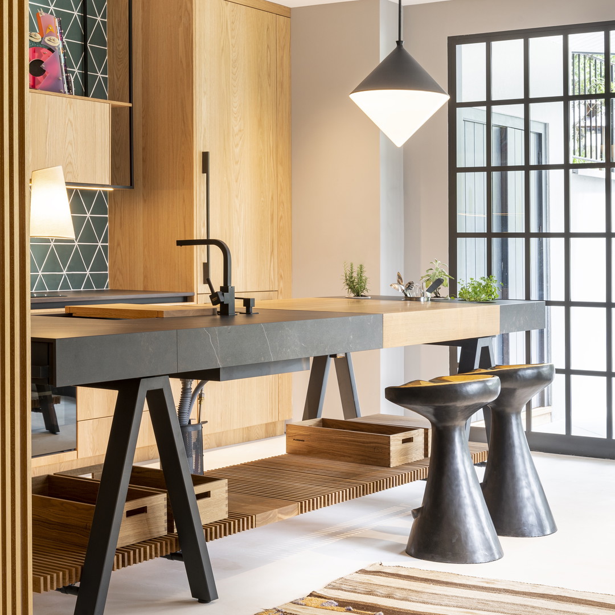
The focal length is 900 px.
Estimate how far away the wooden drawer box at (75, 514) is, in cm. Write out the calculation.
Opposite edges: (32, 505), (166, 525)
True span ≈ 39.1 cm
Span in pixels = √((166 − 32)² + (525 − 505)²) = 135 px
Distance = focal length × true span / span in pixels = 900 × 39.1 / 135 = 260.7 cm
